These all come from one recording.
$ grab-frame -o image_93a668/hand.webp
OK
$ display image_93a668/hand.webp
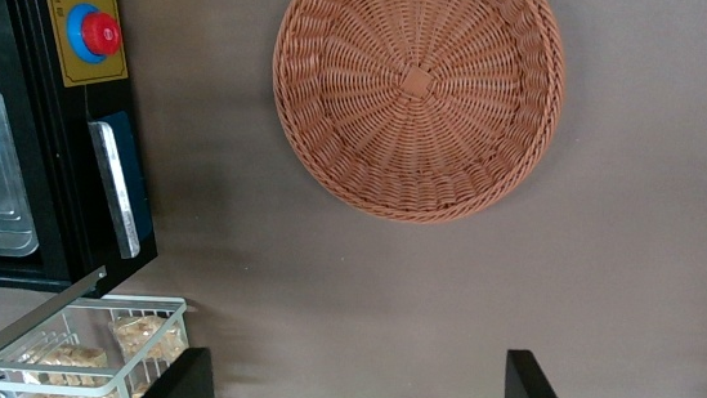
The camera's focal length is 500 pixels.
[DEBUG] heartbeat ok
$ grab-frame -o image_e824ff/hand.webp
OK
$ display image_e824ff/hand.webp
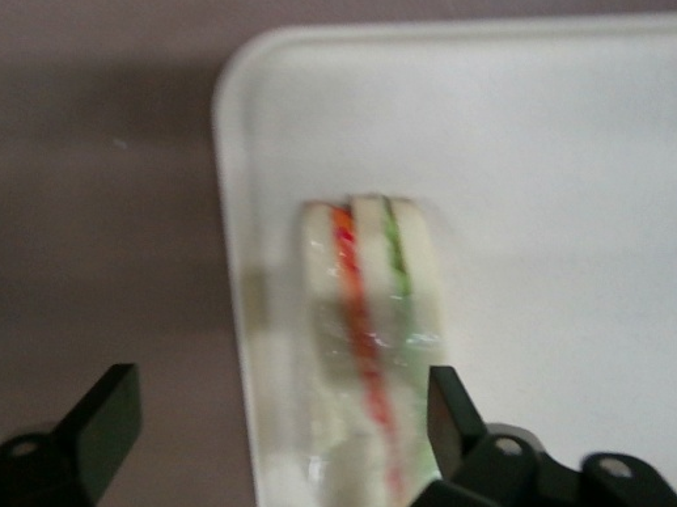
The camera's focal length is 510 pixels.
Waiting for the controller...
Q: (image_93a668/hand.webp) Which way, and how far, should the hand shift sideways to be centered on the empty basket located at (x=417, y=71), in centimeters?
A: right by 3.3 cm
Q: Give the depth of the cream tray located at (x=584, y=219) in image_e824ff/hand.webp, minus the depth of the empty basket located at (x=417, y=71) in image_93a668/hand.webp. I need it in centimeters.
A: -31.1 cm
